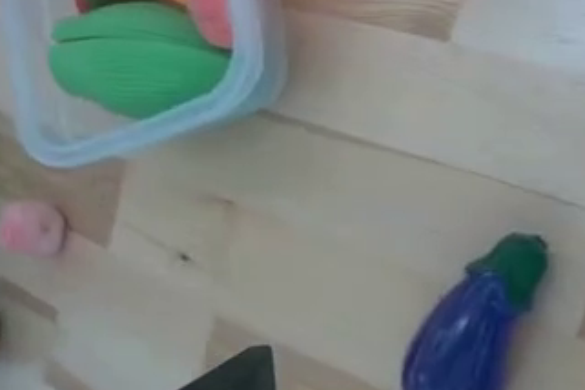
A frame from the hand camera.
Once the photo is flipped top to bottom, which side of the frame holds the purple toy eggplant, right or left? Right
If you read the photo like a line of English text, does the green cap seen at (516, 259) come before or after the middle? After
